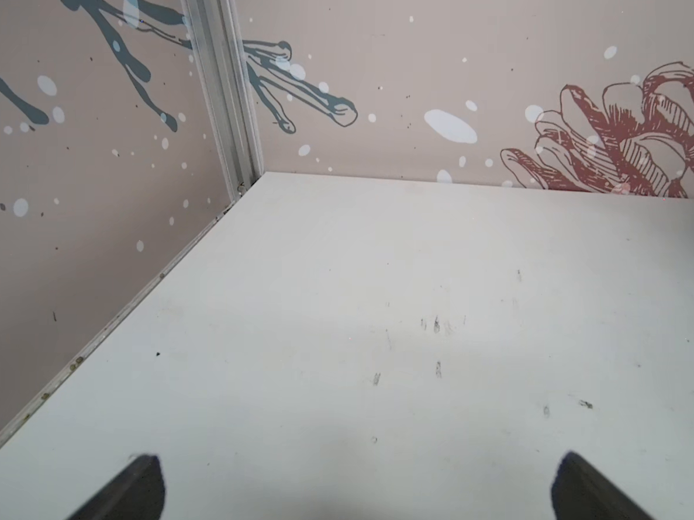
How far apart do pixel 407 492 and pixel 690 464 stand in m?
0.143

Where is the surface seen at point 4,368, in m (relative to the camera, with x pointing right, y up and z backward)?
(-0.245, -0.072, -0.291)

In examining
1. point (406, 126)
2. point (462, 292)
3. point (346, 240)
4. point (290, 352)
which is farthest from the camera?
point (406, 126)

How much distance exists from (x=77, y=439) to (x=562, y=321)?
31.5cm

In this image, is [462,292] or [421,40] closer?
[462,292]

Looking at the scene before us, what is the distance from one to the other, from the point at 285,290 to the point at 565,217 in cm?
27.5

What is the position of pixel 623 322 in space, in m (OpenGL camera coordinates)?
(0.192, -0.040, -0.271)

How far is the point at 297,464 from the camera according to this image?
0.214 meters

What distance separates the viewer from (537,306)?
0.289 metres

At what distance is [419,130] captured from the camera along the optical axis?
18.52 inches

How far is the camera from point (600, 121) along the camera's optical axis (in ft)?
1.363

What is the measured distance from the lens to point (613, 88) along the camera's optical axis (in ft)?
1.303

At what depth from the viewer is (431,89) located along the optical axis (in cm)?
44.4

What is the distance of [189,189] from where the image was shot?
462 mm

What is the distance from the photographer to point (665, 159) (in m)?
0.416

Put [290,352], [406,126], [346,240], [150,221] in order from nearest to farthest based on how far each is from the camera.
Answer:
1. [290,352]
2. [346,240]
3. [150,221]
4. [406,126]

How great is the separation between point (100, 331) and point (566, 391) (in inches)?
14.70

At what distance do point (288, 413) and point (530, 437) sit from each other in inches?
5.34

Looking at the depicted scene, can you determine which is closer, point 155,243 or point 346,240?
point 346,240

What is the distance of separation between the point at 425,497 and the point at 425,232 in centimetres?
22.7

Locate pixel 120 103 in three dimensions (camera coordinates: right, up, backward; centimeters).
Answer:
(-20.6, 13.4, -36.1)

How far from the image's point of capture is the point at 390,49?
433 mm
